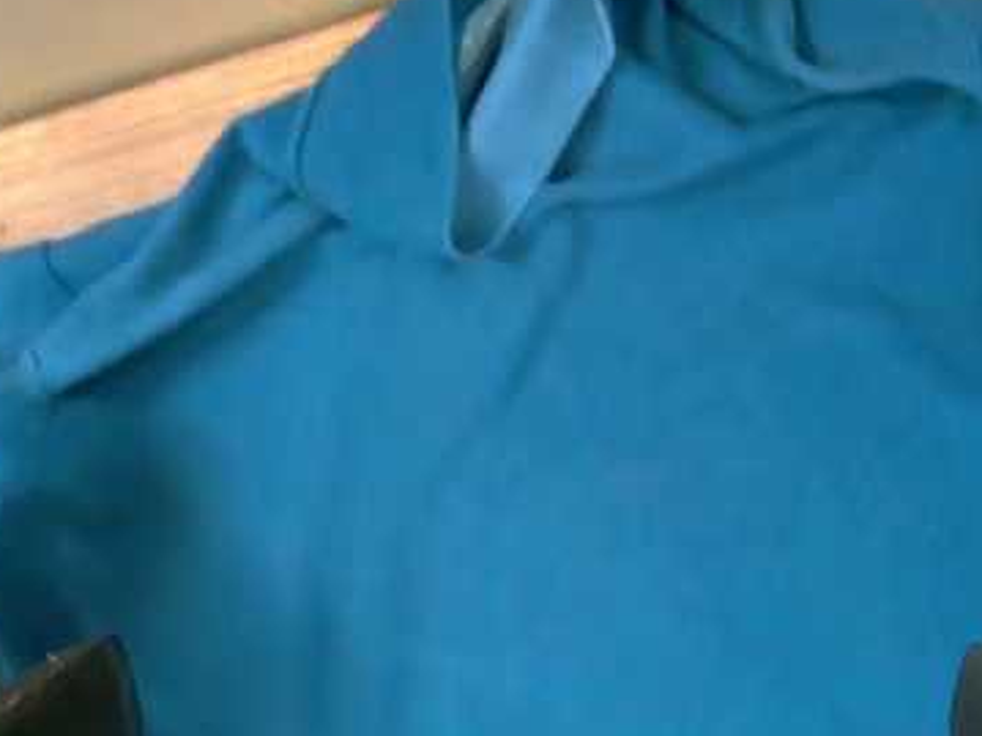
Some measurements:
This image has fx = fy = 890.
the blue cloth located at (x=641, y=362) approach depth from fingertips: 23 cm.
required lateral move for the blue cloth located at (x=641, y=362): Right.
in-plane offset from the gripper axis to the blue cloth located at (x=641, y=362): Right: 3 cm, then down: 7 cm.
